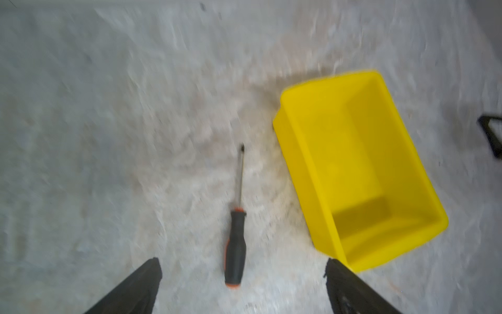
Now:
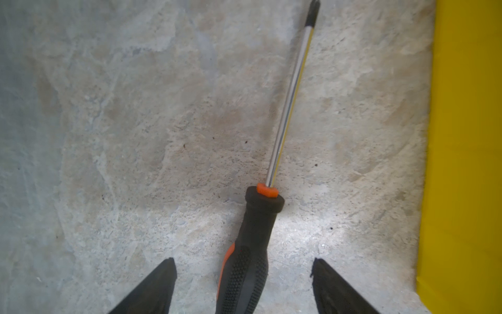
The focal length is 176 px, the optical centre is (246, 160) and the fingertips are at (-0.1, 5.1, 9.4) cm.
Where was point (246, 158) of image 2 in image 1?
[228, 200]
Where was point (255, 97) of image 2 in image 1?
[227, 175]
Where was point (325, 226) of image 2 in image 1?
[267, 224]
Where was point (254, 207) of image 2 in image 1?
[234, 216]
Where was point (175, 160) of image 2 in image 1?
[196, 206]
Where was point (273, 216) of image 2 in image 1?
[243, 219]
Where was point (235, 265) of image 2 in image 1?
[231, 245]
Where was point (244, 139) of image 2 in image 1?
[226, 191]
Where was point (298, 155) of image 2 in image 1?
[248, 194]
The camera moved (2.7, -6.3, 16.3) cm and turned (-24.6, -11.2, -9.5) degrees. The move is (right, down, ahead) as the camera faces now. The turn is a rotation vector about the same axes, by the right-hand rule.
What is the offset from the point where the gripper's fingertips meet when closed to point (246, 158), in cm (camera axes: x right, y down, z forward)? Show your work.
Match in image 1: (228, 200)
Lens distortion: small, but non-square pixels can throw off triangulation
Estimated depth: about 11.9 cm
Right of the camera = (x - centre x) * depth / focal length = (246 - 246) * 11.9 / 176 = 0.0 cm
Down from the camera = (y - centre y) * depth / focal length = (158 - 160) * 11.9 / 176 = -0.1 cm
From the fingertips = (right, down, depth) - fingertips = (0.0, -0.1, 11.9) - (-0.1, 5.1, 9.4) = (0.1, -5.2, 2.5) cm
Between the fingers? no
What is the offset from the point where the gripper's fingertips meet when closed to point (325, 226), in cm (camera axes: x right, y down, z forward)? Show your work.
Match in image 1: (267, 224)
Lens distortion: small
Corrected for the turn = (267, 224) rotated by (24.6, 11.2, 9.5) degrees = (296, 152)
Shift in y = 152 - 226 = -74 px
Pixels from centre = 152 - 160 = -8 px
Depth = (focal length * move down - pixels from centre * move ahead) / shift = (176 * (-6.3) - (-8) * 16.3) / (-74) = (-1108.8 - (-130.4)) / (-74) = -978.4 / (-74) = 13.2 cm
Right of the camera: about 5.9 cm
Down from the camera: about 4.6 cm
From the fingertips = (right, down, depth) - fingertips = (5.9, 4.6, 13.2) - (-0.1, 5.1, 9.4) = (6.0, -0.5, 3.8) cm
Between the fingers? no
